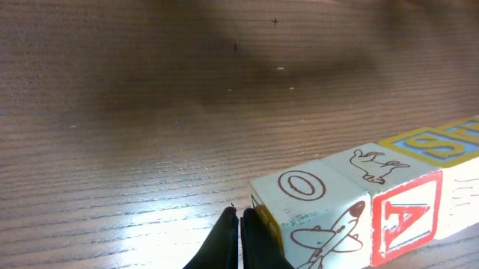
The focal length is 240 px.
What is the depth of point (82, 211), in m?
0.148
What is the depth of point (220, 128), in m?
0.174
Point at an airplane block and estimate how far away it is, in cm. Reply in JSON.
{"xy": [311, 205], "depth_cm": 7.8}
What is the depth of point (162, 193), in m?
0.163
